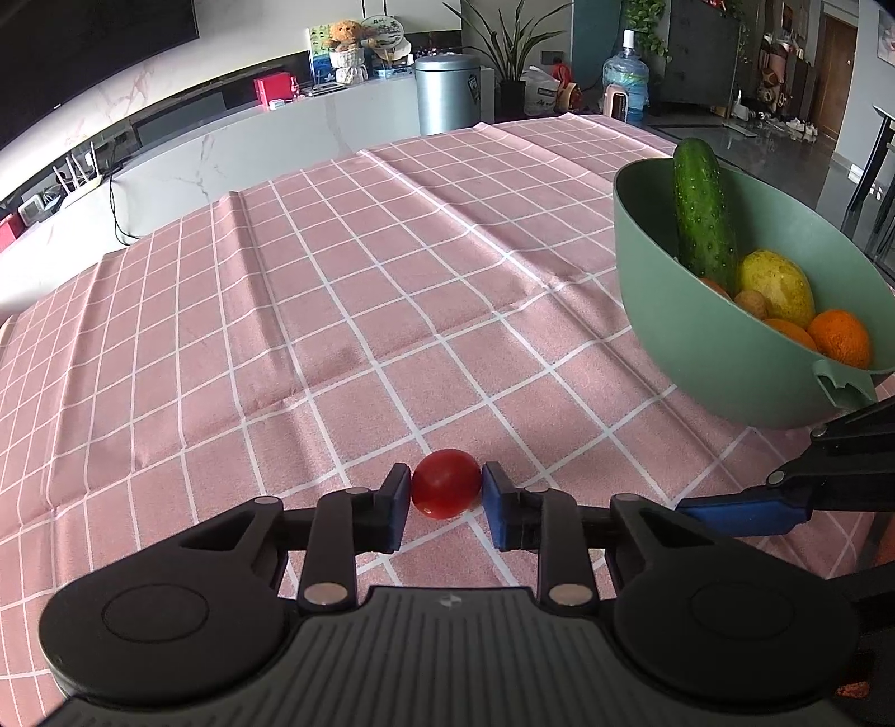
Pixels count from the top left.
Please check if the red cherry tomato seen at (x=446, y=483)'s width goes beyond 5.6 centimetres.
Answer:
no
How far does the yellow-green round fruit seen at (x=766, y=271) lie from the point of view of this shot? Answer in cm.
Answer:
Somewhere near 18.4 centimetres.
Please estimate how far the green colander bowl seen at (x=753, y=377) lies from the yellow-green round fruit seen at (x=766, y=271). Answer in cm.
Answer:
9.8 centimetres or so.
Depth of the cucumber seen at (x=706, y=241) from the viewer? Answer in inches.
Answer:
Its depth is about 7.5 inches.
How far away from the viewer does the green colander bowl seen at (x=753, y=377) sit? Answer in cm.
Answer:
Around 13.6 centimetres.
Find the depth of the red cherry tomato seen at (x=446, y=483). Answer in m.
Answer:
Around 0.148 metres.
